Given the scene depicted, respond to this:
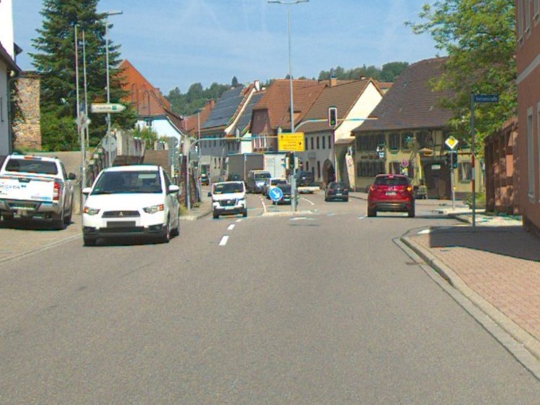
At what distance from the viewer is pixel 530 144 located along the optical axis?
22.8 metres

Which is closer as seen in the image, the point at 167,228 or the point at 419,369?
the point at 419,369

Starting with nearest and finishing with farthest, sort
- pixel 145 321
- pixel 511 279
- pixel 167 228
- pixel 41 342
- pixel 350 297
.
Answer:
pixel 41 342 < pixel 145 321 < pixel 350 297 < pixel 511 279 < pixel 167 228

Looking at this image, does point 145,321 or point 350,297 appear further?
point 350,297

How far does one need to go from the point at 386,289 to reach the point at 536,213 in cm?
721

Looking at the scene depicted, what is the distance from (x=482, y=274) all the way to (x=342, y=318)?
4581mm

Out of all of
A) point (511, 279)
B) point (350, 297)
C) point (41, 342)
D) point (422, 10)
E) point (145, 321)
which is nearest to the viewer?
point (41, 342)

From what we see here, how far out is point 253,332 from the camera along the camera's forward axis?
35.9 feet

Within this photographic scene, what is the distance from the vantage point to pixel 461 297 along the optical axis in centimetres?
1389

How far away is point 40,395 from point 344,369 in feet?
7.56

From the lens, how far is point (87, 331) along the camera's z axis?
36.7 feet

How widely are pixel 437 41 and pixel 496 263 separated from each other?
24.5 m

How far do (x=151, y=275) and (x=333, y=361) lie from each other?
7.87 metres

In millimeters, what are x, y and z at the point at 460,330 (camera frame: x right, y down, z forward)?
(1807, 1159, 11071)

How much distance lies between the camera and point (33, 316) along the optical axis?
1259 cm

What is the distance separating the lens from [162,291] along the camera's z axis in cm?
1445

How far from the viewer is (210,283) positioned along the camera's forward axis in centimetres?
1551

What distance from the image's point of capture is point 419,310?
1268cm

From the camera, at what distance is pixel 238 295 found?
46.5 feet

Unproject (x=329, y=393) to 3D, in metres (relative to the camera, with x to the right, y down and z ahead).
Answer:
(0.41, 1.24, 8.03)

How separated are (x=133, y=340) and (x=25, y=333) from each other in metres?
1.46

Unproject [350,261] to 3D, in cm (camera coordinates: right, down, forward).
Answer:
(132, 93, 1931)
